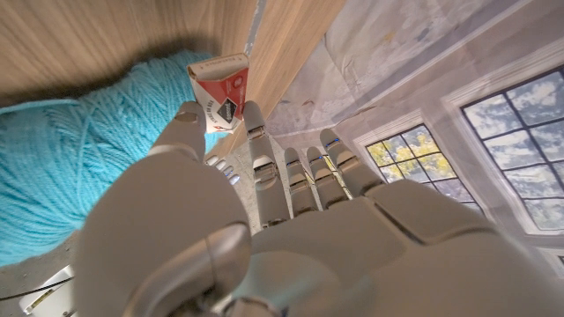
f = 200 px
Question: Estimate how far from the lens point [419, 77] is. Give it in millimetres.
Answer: Looks like 386 mm.

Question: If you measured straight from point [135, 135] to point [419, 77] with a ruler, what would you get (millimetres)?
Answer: Looks like 479 mm.

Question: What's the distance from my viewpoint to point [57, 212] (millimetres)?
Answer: Point [57, 212] sits about 158 mm away.

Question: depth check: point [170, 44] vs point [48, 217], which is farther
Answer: It's point [170, 44].

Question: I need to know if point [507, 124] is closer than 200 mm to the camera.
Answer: Nope.

